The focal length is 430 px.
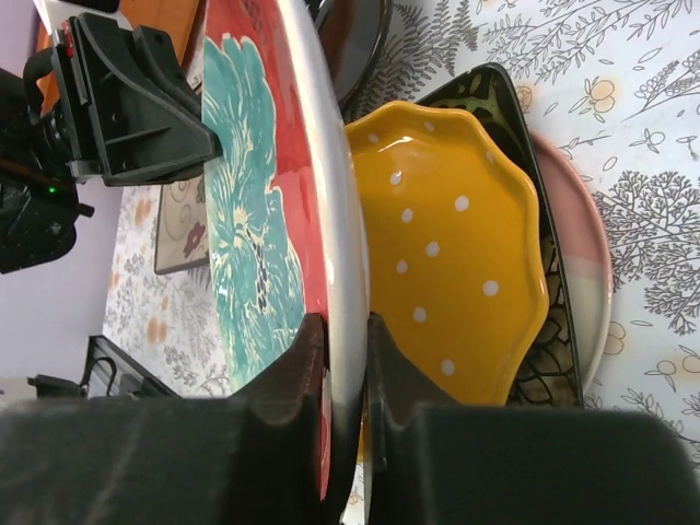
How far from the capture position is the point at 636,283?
18.6 centimetres

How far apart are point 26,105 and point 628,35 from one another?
14.58 inches

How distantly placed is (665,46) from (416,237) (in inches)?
5.49

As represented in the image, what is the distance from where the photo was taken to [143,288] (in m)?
0.652

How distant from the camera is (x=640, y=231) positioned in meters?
0.187

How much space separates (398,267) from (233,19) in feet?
0.458

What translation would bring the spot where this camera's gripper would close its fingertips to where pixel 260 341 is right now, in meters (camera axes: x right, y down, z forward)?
(-0.049, 0.022, 0.090)

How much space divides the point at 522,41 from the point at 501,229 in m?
0.121

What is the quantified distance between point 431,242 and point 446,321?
42 millimetres

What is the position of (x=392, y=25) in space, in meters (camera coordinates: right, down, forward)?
(0.031, -0.180, 0.317)

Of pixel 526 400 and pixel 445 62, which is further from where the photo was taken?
pixel 445 62

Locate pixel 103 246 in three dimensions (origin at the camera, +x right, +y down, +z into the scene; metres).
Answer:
(-0.472, -0.039, 0.815)

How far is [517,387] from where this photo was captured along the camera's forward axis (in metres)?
0.188

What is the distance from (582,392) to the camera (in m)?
0.165

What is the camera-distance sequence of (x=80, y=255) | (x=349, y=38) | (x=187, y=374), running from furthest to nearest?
(x=80, y=255), (x=187, y=374), (x=349, y=38)

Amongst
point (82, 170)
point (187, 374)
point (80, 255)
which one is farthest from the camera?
point (80, 255)

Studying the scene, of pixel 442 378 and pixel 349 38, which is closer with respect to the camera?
pixel 442 378

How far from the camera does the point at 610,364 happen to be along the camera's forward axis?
0.623ft

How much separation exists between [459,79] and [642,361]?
159 mm

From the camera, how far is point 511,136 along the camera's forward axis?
0.672ft

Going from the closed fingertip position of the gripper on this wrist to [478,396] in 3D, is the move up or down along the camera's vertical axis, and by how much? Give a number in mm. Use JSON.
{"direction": "down", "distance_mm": 39}

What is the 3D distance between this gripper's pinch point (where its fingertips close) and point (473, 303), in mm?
79

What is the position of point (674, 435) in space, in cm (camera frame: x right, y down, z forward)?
(2.5, 1.3, 3.2)

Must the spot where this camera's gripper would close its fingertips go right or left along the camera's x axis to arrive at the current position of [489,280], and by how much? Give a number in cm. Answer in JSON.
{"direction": "right", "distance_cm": 6.5}

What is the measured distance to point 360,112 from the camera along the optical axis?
332 millimetres

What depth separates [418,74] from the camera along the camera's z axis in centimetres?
29.3

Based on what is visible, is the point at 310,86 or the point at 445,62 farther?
the point at 445,62
